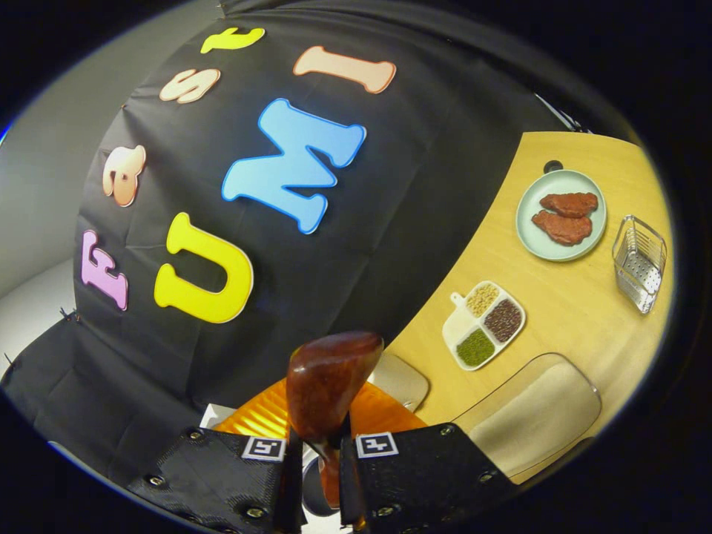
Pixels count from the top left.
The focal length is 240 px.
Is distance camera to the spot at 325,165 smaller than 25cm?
Nope
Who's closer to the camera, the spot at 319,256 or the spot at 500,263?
The spot at 500,263
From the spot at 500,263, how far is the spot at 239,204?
64.9cm
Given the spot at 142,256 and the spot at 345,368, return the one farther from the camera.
The spot at 142,256
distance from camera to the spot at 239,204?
55.9cm
